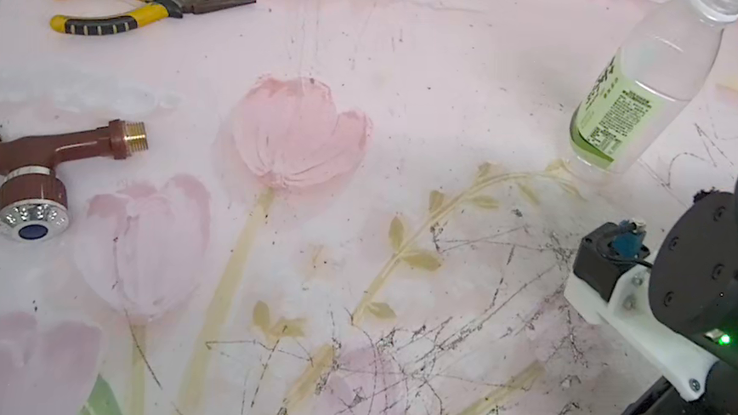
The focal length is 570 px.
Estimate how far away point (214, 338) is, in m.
0.37
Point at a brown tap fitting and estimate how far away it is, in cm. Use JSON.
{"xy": [29, 216], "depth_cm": 34.8}
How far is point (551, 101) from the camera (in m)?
0.57
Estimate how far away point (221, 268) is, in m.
0.39
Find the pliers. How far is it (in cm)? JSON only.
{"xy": [165, 0], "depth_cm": 49.3}
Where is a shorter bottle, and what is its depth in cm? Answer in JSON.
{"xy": [652, 78], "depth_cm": 42.5}
